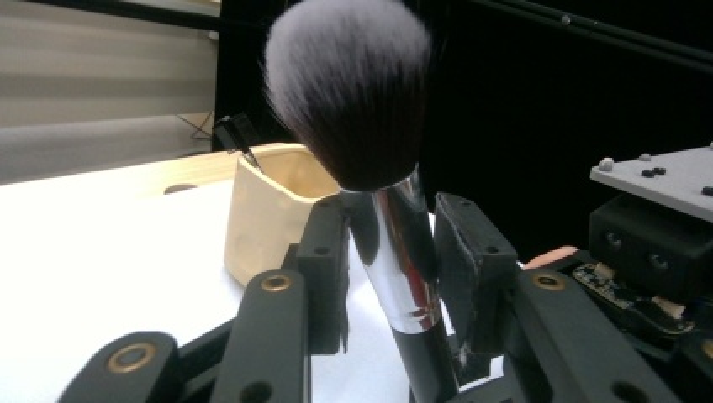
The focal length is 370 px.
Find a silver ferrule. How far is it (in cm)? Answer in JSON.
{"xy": [387, 212], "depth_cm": 8.6}
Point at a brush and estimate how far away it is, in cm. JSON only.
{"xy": [347, 49], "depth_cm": 6.8}
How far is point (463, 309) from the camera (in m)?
0.081
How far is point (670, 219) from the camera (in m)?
0.144
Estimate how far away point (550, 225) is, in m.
0.809
